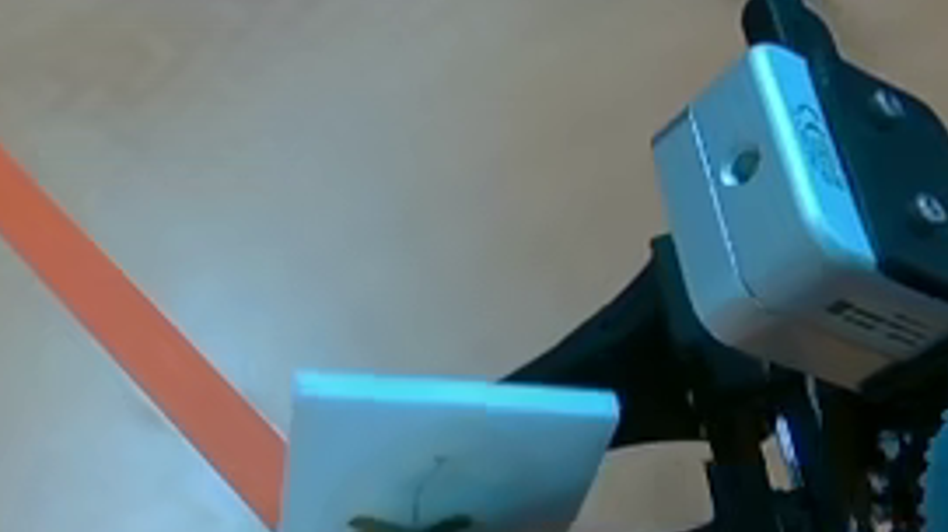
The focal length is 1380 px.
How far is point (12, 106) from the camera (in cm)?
42.7
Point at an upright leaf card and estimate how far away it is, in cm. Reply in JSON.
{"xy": [442, 495], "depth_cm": 27.4}
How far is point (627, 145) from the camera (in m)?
0.434
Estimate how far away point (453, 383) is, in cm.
25.7
